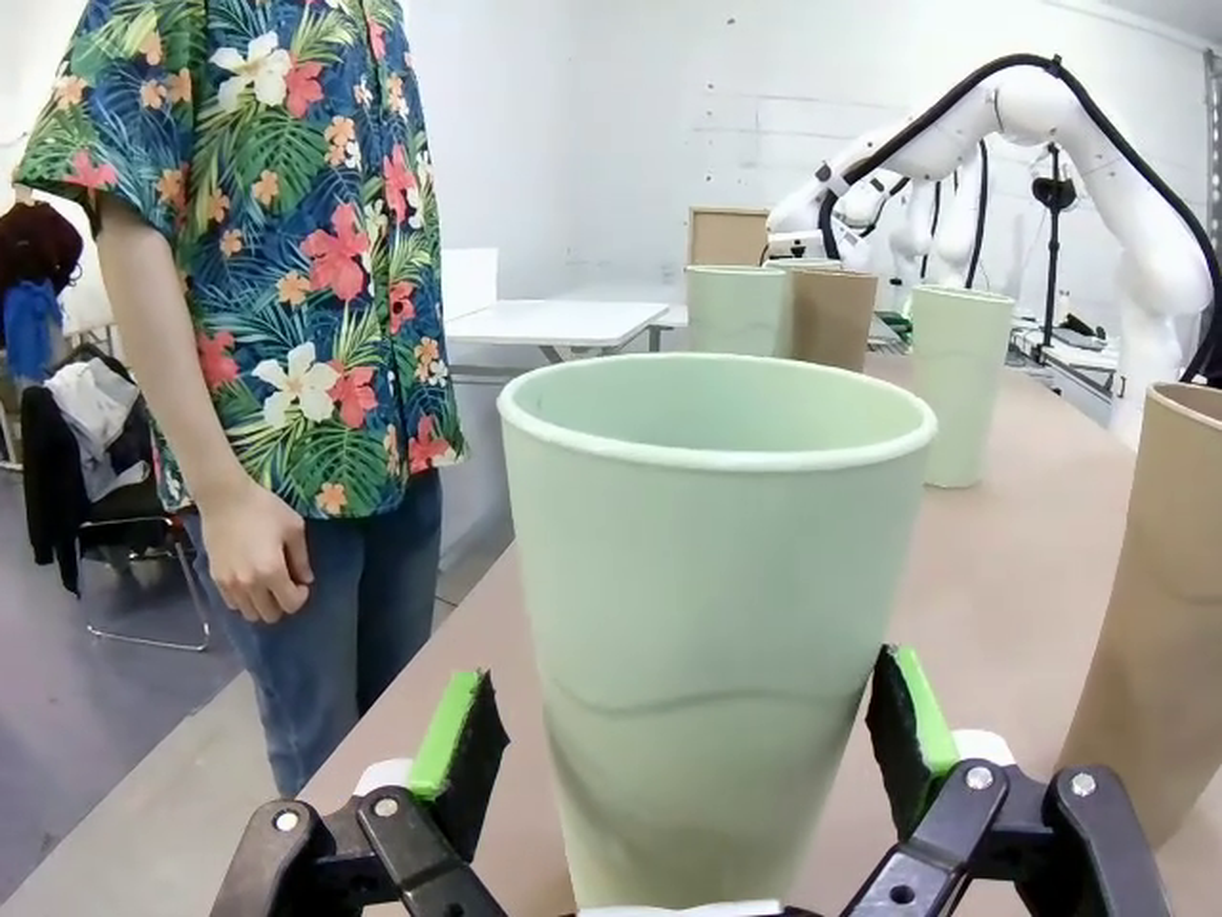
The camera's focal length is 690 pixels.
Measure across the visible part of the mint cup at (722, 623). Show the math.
Physical span: about 6.4 cm
Opposite edges: (533, 642), (890, 608)
Span in pixels = sqrt((890 - 533)^2 + (642 - 608)^2) = 359 px
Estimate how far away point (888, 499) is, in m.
0.099
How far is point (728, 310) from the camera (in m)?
0.568
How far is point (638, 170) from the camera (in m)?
3.509
